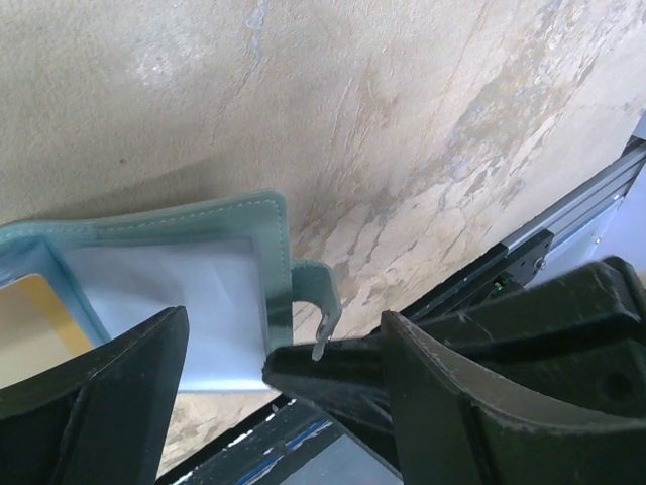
### Which way should I jog the tool to line it up with the tan credit card, left or right?
Left.

### distance camera the tan credit card
Measure in mm.
Roughly 137 millimeters.

